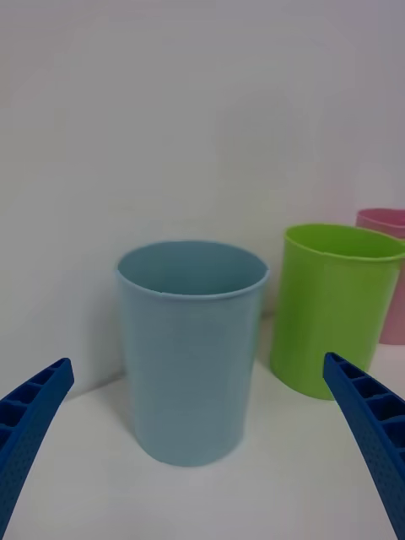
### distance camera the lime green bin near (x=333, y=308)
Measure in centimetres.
It's about 42.5 centimetres away.

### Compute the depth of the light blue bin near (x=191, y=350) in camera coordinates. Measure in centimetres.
Around 31.1 centimetres.

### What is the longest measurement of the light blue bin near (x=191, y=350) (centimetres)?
About 26.6 centimetres.

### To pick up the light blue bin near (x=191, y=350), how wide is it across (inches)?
roughly 5.5 inches

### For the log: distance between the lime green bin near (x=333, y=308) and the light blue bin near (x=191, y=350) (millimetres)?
Close to 215 millimetres.

